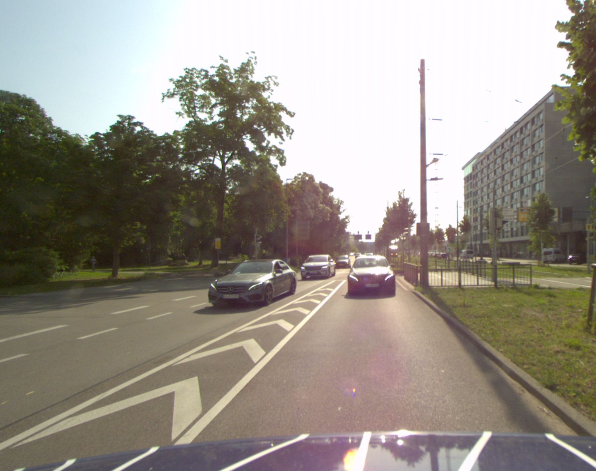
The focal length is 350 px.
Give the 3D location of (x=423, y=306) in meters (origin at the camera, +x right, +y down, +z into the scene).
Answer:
(3.72, 2.07, 9.78)

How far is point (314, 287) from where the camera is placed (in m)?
17.9

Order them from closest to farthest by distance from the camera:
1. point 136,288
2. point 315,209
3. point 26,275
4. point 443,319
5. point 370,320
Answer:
point 443,319 → point 370,320 → point 136,288 → point 26,275 → point 315,209

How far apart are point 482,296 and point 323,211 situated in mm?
35473

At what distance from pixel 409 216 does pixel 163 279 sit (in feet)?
66.0

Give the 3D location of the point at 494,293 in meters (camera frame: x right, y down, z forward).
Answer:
(7.36, 2.14, 11.97)

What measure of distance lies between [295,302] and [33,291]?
16.1 m

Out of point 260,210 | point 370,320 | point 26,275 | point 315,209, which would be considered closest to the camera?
point 370,320

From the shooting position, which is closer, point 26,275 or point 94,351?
point 94,351

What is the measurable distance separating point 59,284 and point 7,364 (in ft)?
65.2

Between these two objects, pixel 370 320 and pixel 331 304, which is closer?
pixel 370 320

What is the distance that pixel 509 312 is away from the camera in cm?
795

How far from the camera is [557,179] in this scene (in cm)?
6138

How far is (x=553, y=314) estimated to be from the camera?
7.81 m

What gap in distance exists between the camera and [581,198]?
60.1m

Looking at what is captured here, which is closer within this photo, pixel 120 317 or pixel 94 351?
pixel 94 351

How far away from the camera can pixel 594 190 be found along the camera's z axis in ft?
65.0

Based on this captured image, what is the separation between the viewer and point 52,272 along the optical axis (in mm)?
26809

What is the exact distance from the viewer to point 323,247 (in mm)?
66193

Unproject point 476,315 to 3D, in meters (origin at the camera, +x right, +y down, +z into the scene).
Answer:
(4.24, 1.89, 7.63)

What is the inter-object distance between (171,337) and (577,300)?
11641 millimetres

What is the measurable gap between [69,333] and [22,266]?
60.7 feet

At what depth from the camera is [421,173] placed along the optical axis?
14.7 metres
